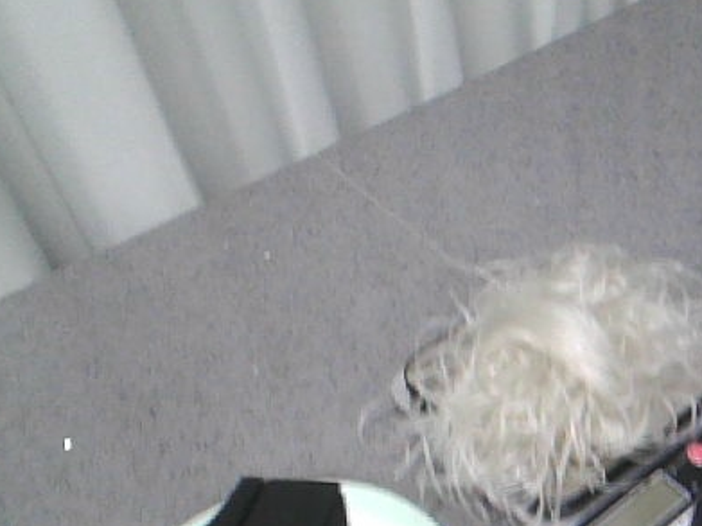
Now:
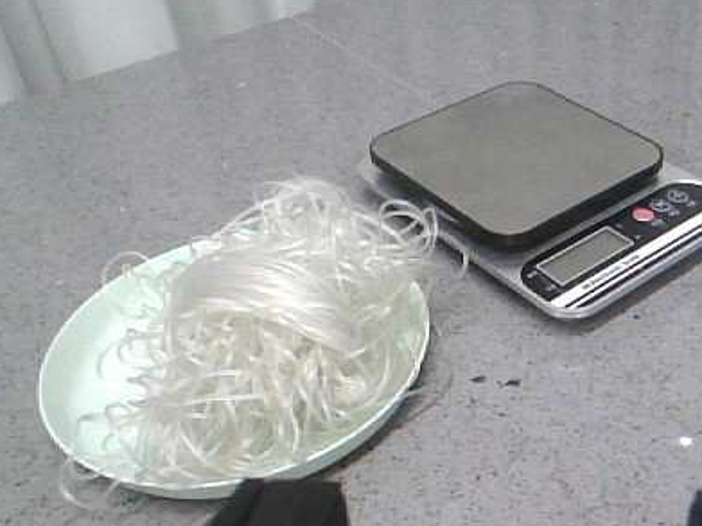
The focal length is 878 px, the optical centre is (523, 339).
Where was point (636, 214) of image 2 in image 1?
[691, 453]
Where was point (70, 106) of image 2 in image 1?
[94, 289]
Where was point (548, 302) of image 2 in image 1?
out of view
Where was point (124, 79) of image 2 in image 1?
[148, 250]
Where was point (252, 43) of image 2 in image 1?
[277, 195]
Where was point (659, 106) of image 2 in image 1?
out of view
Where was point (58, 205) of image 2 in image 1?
[85, 430]
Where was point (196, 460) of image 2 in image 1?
out of view
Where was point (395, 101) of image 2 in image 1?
[427, 272]
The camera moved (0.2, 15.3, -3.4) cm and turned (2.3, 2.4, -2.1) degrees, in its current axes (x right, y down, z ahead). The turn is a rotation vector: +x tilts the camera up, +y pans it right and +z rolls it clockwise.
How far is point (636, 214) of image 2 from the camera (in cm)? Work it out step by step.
Same point in image 1: (691, 453)
Lens distortion: small
Corrected for the turn = (691, 453) rotated by (-2.3, -2.4, 2.1) degrees = (649, 494)
Parallax in y = 494 − 214 = 280 px
Pixels from centre = 494 − 339 = 155 px
Depth = (focal length × move down − pixels from centre × move ahead) / parallax = (878 × 15.3 − 155 × (-3.4)) / 280 = (13433.4 − (-527)) / 280 = 13960.4 / 280 = 49.9 cm
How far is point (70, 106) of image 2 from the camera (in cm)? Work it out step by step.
Same point in image 1: (94, 289)
Lens distortion: small
Corrected for the turn = (94, 289) rotated by (-2.3, -2.4, 2.1) degrees = (50, 307)
Parallax in y = 307 − 106 = 201 px
Pixels from centre = 307 − 339 = -32 px
Depth = (focal length × move down − pixels from centre × move ahead) / parallax = (878 × 15.3 − (-32) × (-3.4)) / 201 = (13433.4 − 108.8) / 201 = 13324.6 / 201 = 66.3 cm
